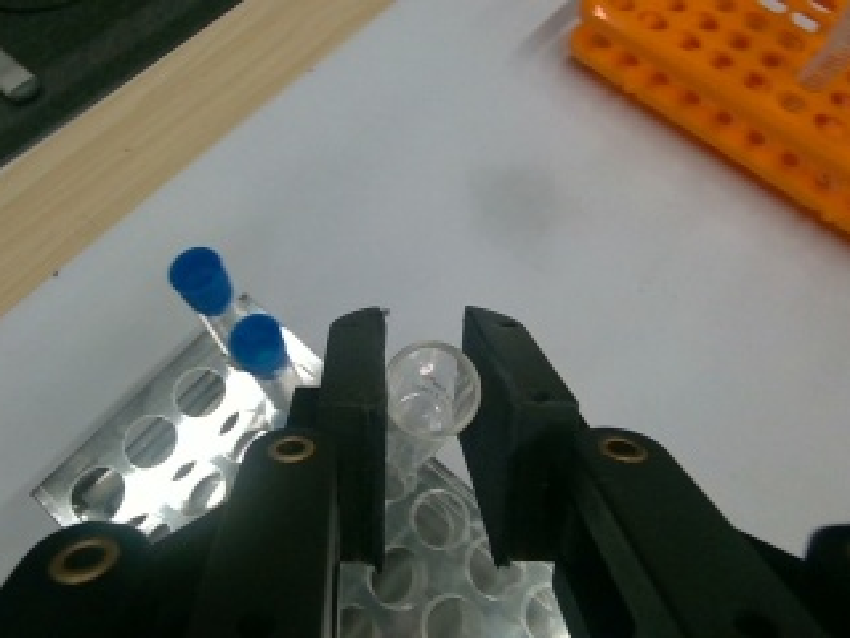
Operator: Swinging the camera right or left would put the blue cap near (197, 277) farther from the centre of view. Which is it?
Options: right | left
Robot: right
Operator: If a printed copy of the photo were rotated by 180 degrees twice, where would the blue cap near (197, 277) be, left or right?
Options: left | right
Robot: left
